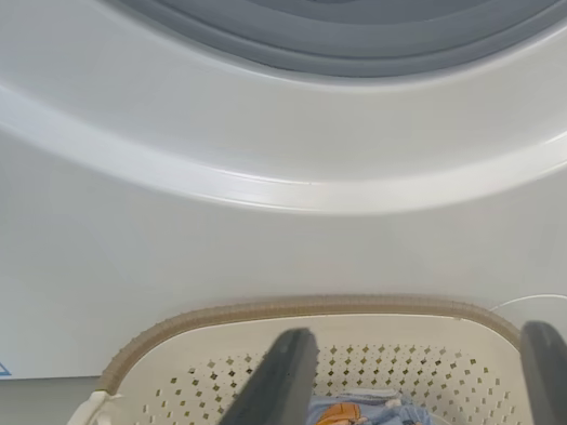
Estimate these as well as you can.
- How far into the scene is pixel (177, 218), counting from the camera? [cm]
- around 31 cm
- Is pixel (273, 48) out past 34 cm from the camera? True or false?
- false
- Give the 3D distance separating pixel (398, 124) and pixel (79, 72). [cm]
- around 15 cm
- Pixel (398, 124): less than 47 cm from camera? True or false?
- true
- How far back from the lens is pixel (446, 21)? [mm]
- around 243 mm
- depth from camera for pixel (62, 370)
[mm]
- around 434 mm
